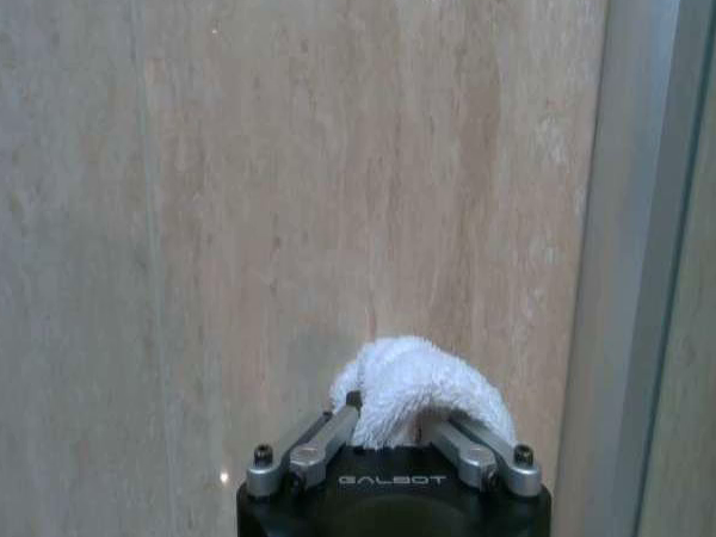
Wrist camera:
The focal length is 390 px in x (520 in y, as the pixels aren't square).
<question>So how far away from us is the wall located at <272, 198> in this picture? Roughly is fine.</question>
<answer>around 187 millimetres</answer>
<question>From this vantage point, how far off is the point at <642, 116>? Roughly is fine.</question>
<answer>around 209 millimetres</answer>
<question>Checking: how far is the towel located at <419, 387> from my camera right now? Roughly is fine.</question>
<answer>around 144 millimetres</answer>
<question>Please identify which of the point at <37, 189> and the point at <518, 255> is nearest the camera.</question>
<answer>the point at <37, 189></answer>
